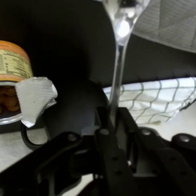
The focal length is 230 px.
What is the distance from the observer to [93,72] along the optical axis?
0.362m

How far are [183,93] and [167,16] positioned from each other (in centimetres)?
21.2

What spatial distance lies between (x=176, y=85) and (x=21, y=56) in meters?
0.308

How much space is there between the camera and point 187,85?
18.25 inches

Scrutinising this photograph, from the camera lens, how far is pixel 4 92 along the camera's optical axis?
0.268 meters

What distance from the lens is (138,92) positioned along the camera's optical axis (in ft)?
1.419

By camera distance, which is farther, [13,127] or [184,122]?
[184,122]

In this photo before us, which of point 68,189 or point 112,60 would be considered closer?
point 68,189

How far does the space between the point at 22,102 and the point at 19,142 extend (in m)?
0.223

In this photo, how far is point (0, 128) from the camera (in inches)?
16.17

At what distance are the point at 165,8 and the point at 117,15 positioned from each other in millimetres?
171

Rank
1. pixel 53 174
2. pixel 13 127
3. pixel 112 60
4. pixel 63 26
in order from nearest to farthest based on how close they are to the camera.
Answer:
pixel 53 174
pixel 63 26
pixel 112 60
pixel 13 127

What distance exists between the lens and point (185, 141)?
0.407 ft

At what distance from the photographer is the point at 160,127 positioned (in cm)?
58.8

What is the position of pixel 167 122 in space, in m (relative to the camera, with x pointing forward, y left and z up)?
(0.600, -0.169, -0.062)

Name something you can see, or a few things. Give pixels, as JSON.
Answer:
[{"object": "silver spoon", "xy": [117, 58]}]

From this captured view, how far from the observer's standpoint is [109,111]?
168mm

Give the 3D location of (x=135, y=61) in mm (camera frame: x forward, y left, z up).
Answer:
(374, -58, 57)
